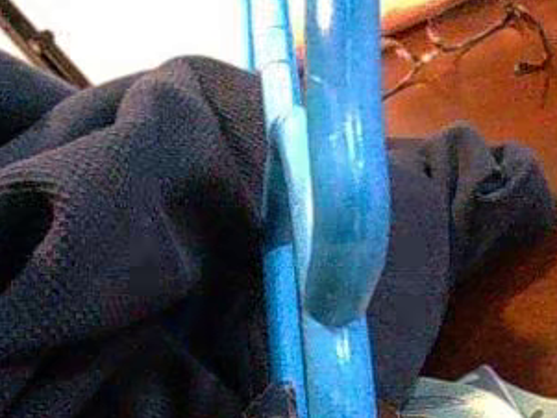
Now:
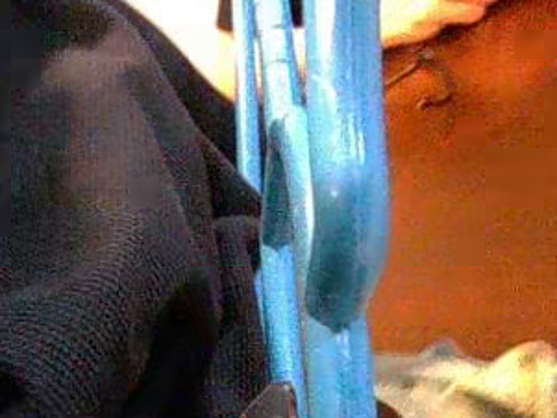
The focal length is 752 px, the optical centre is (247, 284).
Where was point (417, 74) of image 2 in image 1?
[505, 33]
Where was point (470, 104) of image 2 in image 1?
out of view
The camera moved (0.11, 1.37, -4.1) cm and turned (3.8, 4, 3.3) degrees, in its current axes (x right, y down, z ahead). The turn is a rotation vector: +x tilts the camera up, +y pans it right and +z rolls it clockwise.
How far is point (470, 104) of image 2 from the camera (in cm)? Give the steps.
In image 1: out of view, so can't triangulate
Depth by eye ≈ 48.3 cm
